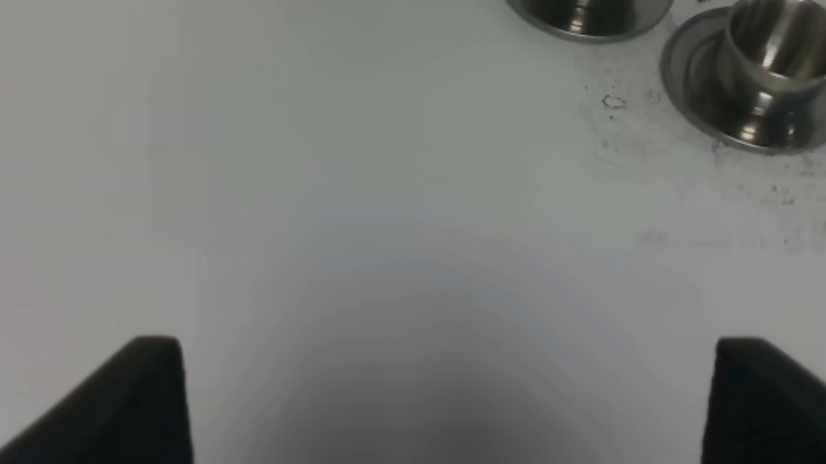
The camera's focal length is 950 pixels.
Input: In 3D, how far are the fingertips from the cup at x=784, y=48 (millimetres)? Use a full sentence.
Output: The cup at x=784, y=48 lies roughly 391 millimetres from the fingertips.
